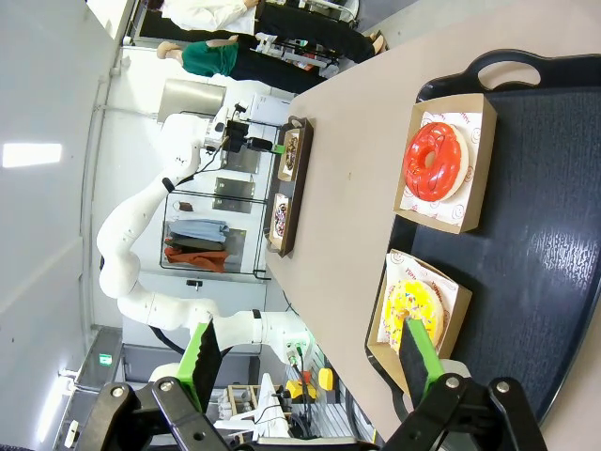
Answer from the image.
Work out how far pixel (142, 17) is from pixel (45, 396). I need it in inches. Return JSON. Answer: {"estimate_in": 183.6}
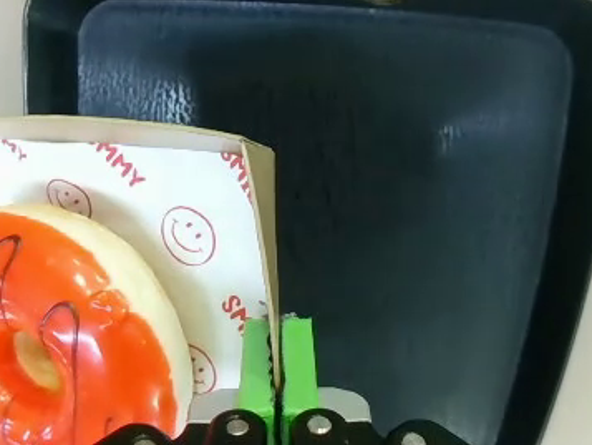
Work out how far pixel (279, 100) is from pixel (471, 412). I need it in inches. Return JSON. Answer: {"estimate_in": 8.0}
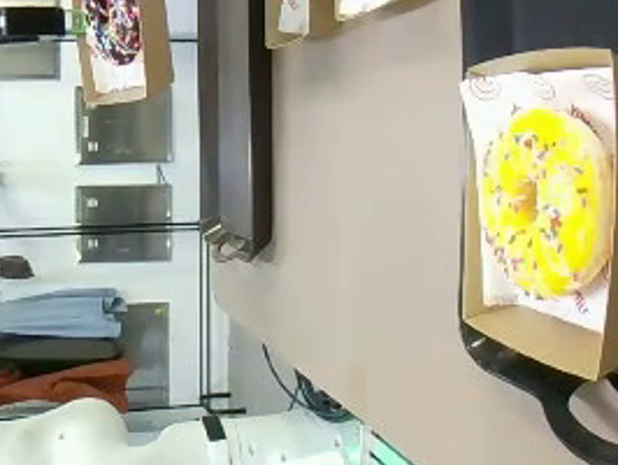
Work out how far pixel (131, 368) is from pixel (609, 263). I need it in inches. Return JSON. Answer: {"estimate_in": 166.0}
